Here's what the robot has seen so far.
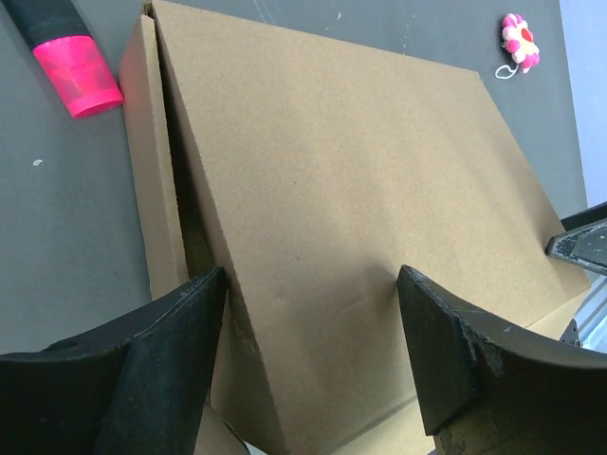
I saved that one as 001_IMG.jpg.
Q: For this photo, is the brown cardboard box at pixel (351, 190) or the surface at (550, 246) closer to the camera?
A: The brown cardboard box at pixel (351, 190).
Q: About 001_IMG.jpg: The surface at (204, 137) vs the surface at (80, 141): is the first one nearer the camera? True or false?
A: True.
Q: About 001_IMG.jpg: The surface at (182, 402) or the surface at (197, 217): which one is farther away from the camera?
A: The surface at (197, 217).
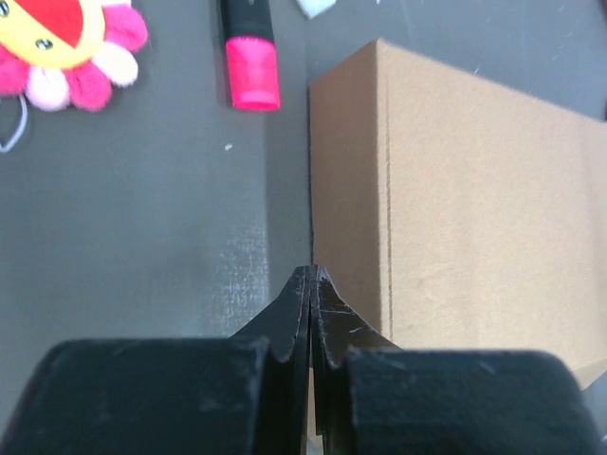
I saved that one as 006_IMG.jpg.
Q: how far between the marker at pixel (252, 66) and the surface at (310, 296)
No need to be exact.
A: About 13cm.
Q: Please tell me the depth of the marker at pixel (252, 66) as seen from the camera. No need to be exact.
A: About 19cm.
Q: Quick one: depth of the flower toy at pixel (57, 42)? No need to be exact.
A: About 14cm.
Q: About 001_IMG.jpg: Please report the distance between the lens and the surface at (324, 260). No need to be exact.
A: About 14cm.
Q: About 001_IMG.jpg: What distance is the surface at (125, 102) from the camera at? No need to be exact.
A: About 19cm.
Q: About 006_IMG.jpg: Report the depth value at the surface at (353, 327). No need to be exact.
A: About 9cm.
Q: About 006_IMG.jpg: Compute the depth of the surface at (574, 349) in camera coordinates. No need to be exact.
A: About 25cm.
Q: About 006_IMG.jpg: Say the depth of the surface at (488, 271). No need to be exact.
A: About 20cm.
